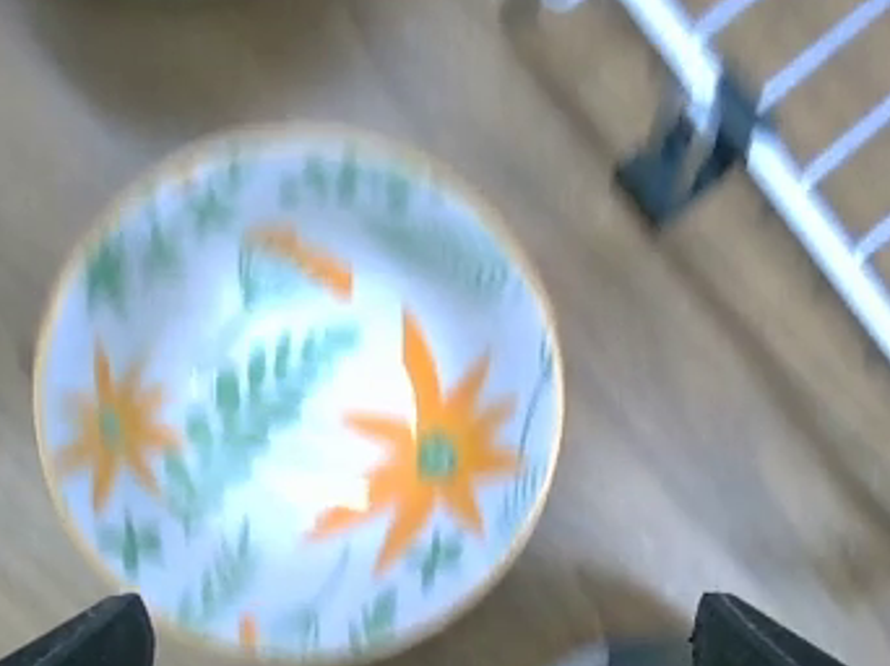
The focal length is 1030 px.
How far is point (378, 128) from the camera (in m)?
0.297
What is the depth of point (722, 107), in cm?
23.4
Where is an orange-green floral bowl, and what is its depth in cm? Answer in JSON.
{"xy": [300, 375], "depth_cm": 27.8}
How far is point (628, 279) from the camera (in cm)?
30.7
